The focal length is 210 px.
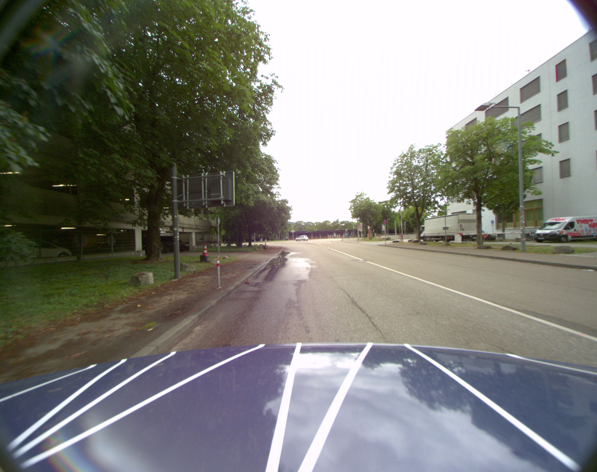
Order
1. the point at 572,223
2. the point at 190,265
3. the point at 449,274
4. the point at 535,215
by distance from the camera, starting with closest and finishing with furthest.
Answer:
1. the point at 449,274
2. the point at 190,265
3. the point at 572,223
4. the point at 535,215

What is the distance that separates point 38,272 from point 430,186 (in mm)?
30691

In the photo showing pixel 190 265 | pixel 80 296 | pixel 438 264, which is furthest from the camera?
pixel 190 265

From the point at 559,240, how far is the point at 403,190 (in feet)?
47.4

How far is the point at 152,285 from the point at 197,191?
145 inches

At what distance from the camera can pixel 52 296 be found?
202 inches

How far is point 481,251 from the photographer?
43.5ft

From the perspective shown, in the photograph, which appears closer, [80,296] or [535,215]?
[80,296]

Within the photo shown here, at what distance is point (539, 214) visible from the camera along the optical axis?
25.7m

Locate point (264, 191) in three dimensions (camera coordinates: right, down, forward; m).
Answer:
(-4.09, -5.43, 24.39)

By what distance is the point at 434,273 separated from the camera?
26.3 feet

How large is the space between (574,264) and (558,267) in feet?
1.87

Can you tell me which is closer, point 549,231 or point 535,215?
point 549,231

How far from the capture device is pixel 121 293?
235 inches

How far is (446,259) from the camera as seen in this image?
1135cm

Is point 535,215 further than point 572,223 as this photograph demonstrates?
Yes

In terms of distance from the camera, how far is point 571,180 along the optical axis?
22.3 metres

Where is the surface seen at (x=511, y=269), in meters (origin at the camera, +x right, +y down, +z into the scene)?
(8.18, 1.20, 8.09)

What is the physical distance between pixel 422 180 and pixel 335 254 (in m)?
12.8

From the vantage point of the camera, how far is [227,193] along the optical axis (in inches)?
302

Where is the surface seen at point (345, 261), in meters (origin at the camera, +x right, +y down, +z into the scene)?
(2.85, 1.43, 13.05)

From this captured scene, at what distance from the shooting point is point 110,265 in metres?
10.2

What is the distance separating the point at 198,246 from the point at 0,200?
73.9 feet
